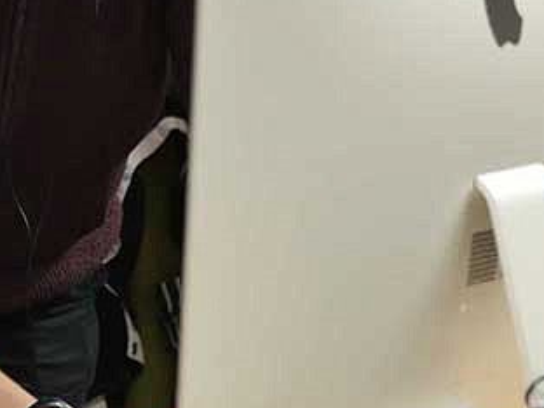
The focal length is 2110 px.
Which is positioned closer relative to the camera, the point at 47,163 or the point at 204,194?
the point at 204,194

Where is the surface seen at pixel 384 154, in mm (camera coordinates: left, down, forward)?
(-65, -29, 1219)

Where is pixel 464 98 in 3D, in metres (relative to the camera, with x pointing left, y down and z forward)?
(-0.12, -0.06, 1.27)

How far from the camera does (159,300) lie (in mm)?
2316

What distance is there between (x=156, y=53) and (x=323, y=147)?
1001mm

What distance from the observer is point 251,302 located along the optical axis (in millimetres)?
1154

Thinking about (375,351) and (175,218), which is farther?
(175,218)

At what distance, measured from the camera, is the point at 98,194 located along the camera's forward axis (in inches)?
87.3

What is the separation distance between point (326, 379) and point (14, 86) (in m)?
0.95

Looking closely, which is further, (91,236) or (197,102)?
(91,236)

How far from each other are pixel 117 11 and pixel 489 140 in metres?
0.87

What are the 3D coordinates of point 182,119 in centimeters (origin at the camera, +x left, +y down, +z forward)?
(10, -9, 224)

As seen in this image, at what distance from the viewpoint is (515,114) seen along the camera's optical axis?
4.32ft

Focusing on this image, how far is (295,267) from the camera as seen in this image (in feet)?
3.84

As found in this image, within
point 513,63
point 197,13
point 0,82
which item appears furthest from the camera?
point 0,82

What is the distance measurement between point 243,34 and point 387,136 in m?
0.15

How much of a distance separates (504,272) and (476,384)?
0.31 ft

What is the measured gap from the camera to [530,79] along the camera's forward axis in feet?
4.35

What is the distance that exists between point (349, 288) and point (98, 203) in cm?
103

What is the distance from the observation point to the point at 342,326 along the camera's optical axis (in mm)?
1218

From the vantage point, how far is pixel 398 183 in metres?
1.23

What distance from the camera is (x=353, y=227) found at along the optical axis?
1207 millimetres

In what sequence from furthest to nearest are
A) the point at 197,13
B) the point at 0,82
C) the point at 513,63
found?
the point at 0,82, the point at 513,63, the point at 197,13
